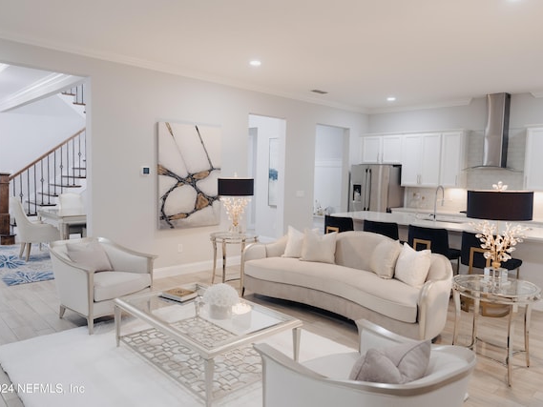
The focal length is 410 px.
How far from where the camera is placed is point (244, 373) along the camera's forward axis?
3004 mm

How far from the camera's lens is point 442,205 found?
763 centimetres

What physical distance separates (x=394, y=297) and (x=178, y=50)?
3598mm

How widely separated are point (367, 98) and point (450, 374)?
643 cm

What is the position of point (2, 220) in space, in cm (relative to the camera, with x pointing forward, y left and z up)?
(809, 520, -33)

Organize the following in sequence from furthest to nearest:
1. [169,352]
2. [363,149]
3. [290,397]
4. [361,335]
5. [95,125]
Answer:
[363,149] > [95,125] > [169,352] > [361,335] > [290,397]

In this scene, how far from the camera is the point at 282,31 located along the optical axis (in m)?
3.99

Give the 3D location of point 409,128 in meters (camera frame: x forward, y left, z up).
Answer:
(8.04, -2.75, 1.50)

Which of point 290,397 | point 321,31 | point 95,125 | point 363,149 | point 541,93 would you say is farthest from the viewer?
point 363,149

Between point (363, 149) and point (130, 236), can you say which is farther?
point (363, 149)

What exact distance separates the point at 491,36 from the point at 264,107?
140 inches

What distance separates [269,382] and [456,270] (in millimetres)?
3834

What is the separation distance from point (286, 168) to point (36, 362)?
486 centimetres

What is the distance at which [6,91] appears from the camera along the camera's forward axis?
792 centimetres

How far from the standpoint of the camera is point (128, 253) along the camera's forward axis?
4.28 metres

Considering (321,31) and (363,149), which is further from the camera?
(363,149)

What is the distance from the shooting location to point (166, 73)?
5500mm

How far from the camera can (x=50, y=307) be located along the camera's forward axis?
4425mm

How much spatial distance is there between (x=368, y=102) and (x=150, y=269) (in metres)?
5.41

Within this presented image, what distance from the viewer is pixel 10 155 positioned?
31.4 feet

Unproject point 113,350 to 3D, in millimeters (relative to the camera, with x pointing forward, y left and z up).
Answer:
(3412, 1302, -1210)

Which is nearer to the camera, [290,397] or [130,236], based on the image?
[290,397]

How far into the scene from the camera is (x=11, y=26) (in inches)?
162
